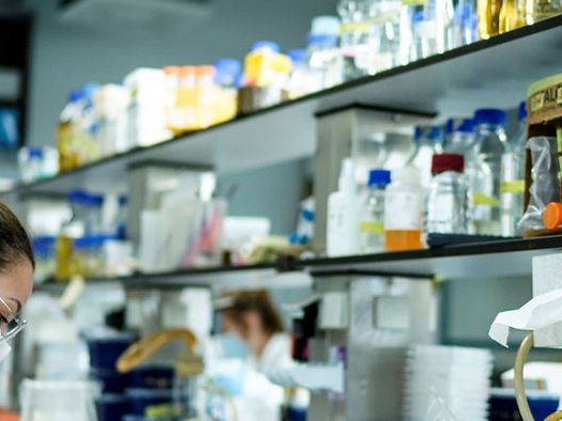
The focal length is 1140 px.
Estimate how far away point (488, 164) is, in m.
2.338
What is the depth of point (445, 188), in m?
2.266
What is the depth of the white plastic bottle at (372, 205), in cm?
251.4
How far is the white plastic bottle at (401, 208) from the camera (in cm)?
232.8
